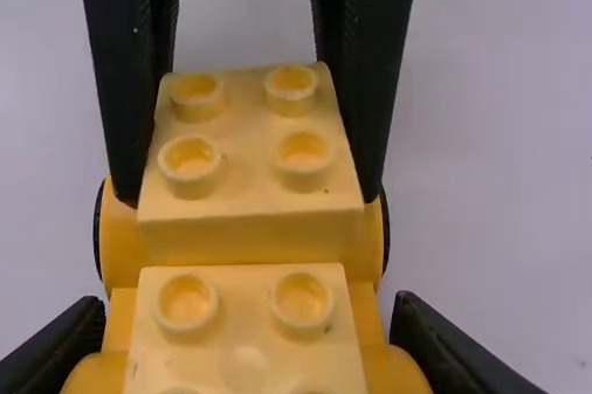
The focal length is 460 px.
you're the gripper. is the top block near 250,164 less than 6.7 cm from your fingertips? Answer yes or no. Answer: yes
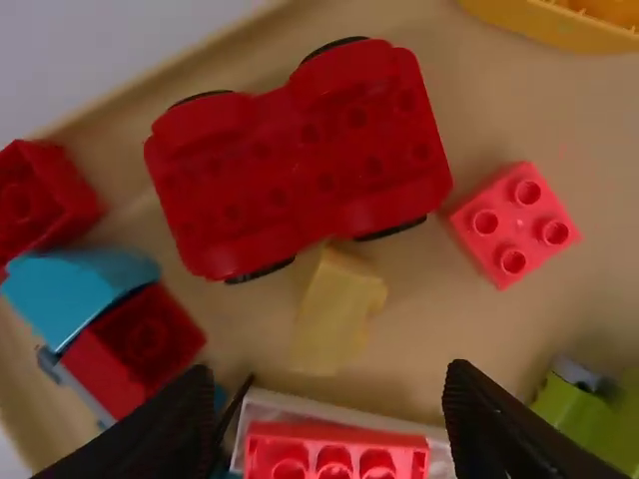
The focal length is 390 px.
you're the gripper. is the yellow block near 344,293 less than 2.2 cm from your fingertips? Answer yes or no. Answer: no
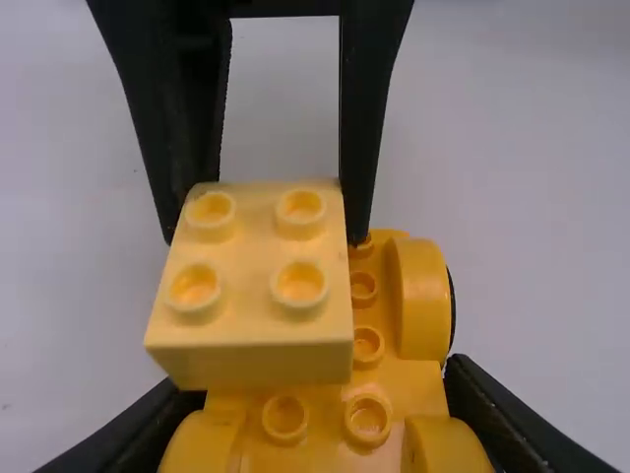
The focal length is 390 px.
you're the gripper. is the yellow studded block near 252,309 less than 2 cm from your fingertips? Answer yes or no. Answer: no
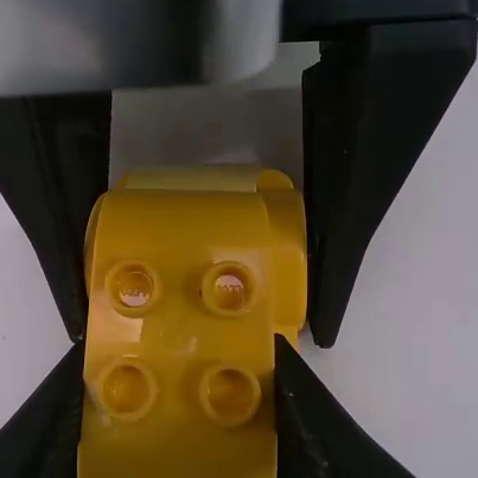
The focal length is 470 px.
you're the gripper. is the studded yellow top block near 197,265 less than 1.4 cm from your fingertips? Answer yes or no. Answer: no
